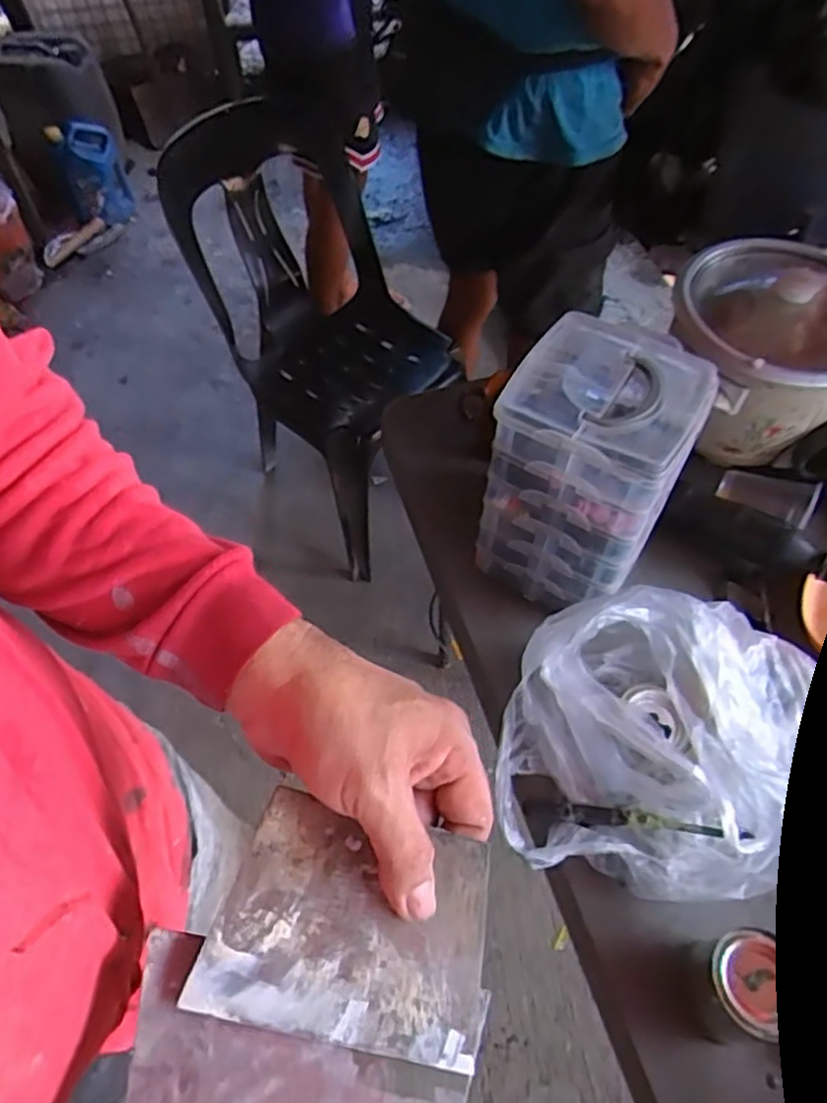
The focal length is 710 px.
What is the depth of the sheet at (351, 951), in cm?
30.3
